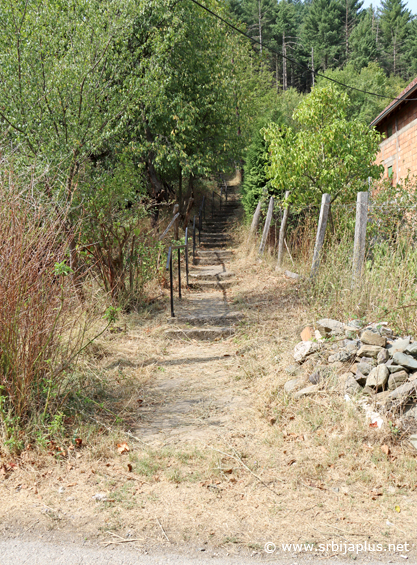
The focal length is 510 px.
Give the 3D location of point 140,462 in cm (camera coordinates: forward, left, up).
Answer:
(380, 51, -135)

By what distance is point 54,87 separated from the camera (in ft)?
23.6

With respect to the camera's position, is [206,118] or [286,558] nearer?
[286,558]

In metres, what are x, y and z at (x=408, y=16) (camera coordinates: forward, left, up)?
(52.23, -20.79, 27.66)

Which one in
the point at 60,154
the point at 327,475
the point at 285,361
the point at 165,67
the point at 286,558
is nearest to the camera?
the point at 286,558

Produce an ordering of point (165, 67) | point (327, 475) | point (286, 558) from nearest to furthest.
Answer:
point (286, 558)
point (327, 475)
point (165, 67)

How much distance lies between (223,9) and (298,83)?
35318 millimetres

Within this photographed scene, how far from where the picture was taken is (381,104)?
117 ft

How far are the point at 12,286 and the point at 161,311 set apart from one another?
14.5ft

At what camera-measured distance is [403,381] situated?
422cm

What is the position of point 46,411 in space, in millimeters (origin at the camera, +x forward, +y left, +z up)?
(4233, 1350, -1075)

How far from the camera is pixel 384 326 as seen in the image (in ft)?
17.1

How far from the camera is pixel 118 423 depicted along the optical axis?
174 inches

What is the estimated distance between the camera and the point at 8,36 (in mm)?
7193

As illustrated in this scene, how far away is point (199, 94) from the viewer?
51.2 feet

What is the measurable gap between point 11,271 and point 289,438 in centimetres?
258

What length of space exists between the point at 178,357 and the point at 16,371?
2704 millimetres

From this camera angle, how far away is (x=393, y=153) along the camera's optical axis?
16.9m

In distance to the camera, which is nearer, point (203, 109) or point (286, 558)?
point (286, 558)

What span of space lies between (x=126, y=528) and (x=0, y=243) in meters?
2.27

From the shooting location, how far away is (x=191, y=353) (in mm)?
6596

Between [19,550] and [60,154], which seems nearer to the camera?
[19,550]

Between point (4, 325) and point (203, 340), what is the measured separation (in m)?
3.63
